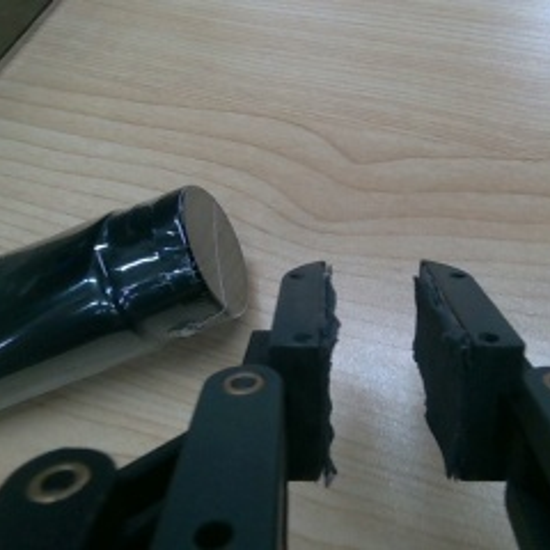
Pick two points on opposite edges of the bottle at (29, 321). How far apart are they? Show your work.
Actual size ≈ 3.9 cm
Edges: (4, 258), (55, 386)
Size in pixels = √((55 - 4)² + (386 - 258)²) = 138 px
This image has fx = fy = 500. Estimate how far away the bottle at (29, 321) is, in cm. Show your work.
Depth = focal length · actual size / size in pixels = 500 · 3.9 / 138 = 14.1 cm
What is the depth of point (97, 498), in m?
0.053
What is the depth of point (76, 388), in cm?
14.9
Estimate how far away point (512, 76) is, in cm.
17.7
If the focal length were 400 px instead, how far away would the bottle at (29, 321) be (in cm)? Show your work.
Depth = focal length · actual size / size in pixels = 400 · 3.9 / 138 = 11.3 cm
